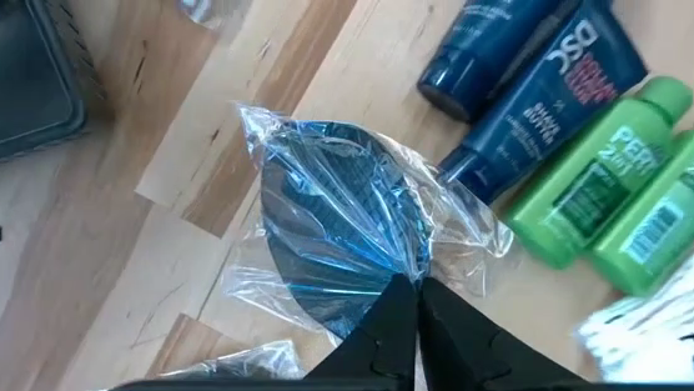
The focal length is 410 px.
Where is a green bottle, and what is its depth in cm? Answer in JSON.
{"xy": [615, 156], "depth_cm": 17.5}
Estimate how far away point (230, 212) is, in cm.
18.4
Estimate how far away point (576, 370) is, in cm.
21.0
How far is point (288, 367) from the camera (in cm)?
19.3
